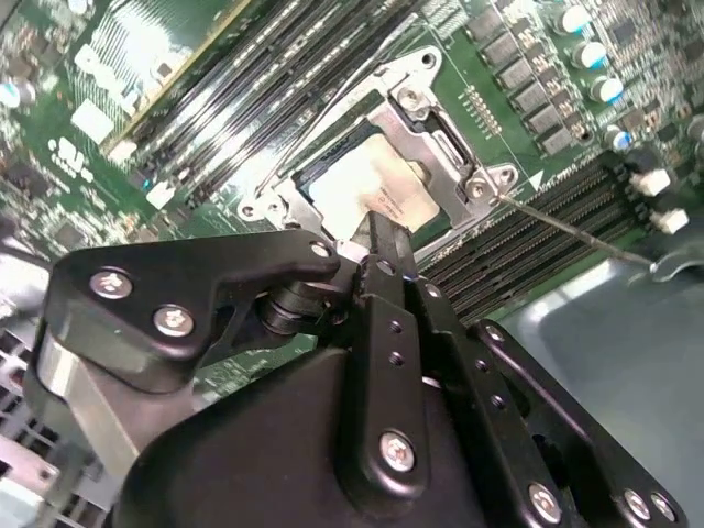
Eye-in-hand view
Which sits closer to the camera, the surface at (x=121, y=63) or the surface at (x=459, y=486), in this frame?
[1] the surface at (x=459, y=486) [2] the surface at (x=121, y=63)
1
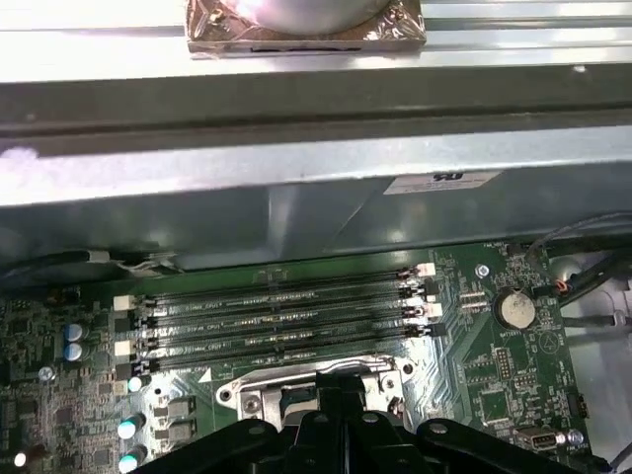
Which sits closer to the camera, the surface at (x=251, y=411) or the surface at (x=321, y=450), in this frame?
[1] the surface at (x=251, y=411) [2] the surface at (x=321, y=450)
2
